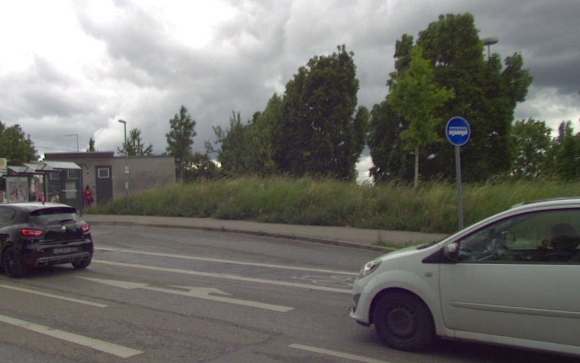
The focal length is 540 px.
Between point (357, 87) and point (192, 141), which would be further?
point (357, 87)

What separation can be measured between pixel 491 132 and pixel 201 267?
2132 cm

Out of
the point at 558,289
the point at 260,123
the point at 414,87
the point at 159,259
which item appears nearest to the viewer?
the point at 558,289

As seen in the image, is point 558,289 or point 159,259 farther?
point 159,259

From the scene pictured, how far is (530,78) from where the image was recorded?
26.7 m

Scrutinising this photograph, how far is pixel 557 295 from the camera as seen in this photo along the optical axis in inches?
184

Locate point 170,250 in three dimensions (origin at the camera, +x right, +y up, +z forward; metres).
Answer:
(-3.13, -1.76, 13.93)

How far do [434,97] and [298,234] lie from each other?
749 centimetres

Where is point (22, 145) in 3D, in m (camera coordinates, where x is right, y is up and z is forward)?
(-19.75, 2.62, 37.92)

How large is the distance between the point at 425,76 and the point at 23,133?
33336 mm

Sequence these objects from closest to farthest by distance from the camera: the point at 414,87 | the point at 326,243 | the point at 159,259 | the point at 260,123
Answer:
the point at 159,259
the point at 326,243
the point at 414,87
the point at 260,123

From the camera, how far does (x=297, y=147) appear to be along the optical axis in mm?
37139

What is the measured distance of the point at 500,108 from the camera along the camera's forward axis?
2592 cm

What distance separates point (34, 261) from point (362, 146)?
27806 mm

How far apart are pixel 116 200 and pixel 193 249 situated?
2197 cm

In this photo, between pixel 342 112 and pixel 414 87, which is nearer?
pixel 414 87

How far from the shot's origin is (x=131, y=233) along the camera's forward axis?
740 inches

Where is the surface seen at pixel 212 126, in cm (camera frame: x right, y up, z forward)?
(-486, 332, 3370)

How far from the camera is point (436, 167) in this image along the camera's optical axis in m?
30.4

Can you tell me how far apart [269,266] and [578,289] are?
7.25 m

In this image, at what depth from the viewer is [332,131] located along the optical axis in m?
33.5

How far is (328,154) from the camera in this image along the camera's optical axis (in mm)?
33018

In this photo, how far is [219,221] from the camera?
2194cm
